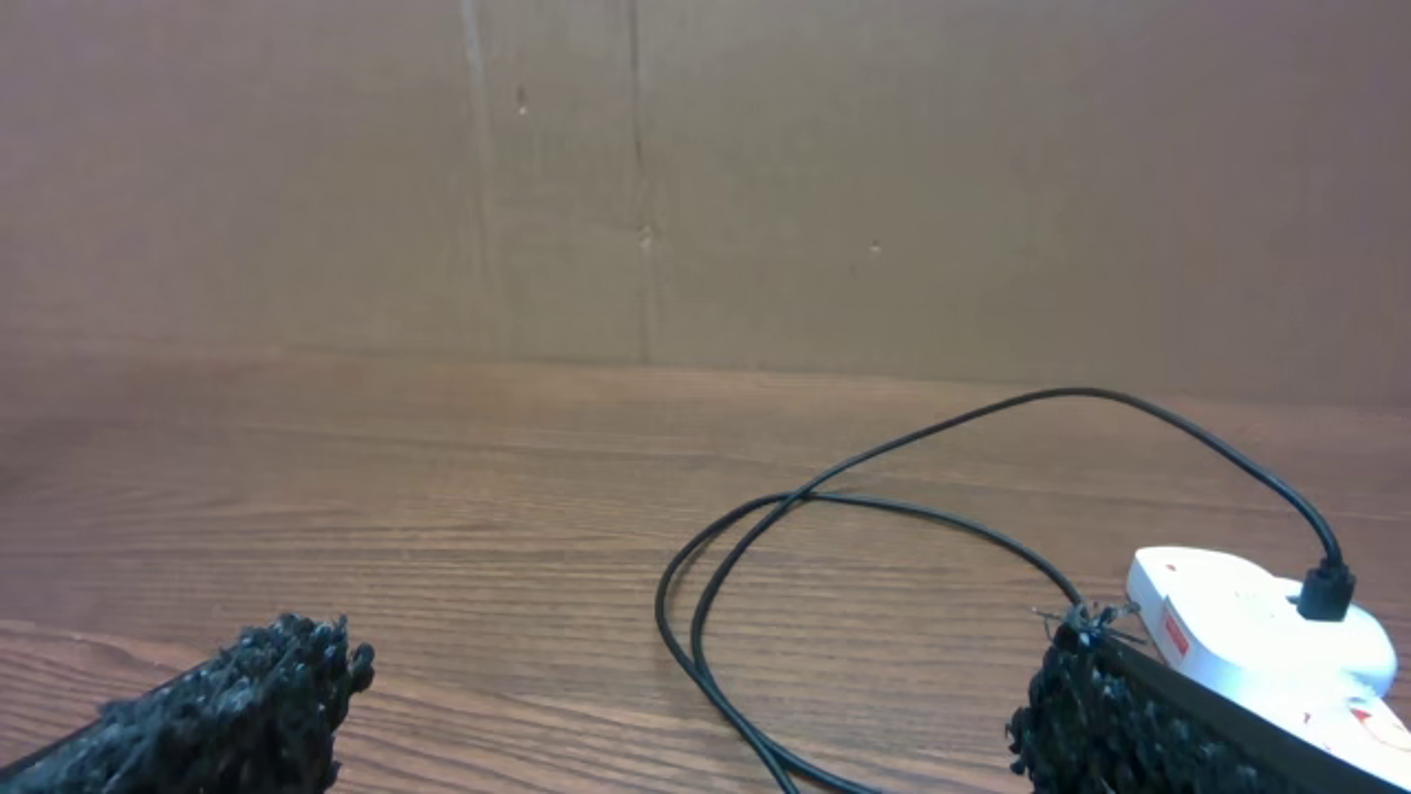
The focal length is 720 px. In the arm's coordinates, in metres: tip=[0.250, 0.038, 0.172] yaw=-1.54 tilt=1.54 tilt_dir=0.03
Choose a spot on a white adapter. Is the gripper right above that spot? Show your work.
White adapter: pixel (1301, 669)
Going straight down, the gripper lands: below the picture
Offset right in the picture: about 0.215 m
Offset up in the picture: about 0.117 m
Picture right, in the arm's axes = (cos(yaw), sin(yaw)) = (cos(-1.54), sin(-1.54)) = (0.031, -1.000)
Picture up, in the arm's axes = (-sin(yaw), cos(yaw)) = (1.000, 0.031)
Move = offset right * picture right + offset up * picture up = 0.215 * (0.031, -1.000) + 0.117 * (1.000, 0.031) = (0.124, -0.211) m
Target = tip + move = (0.250, 0.038) + (0.124, -0.211) = (0.374, -0.173) m
Length of the move = sqrt(0.124^2 + (-0.211)^2) = 0.245 m
Lined up (within 0.02 m)? 0.245 >= 0.02, so no
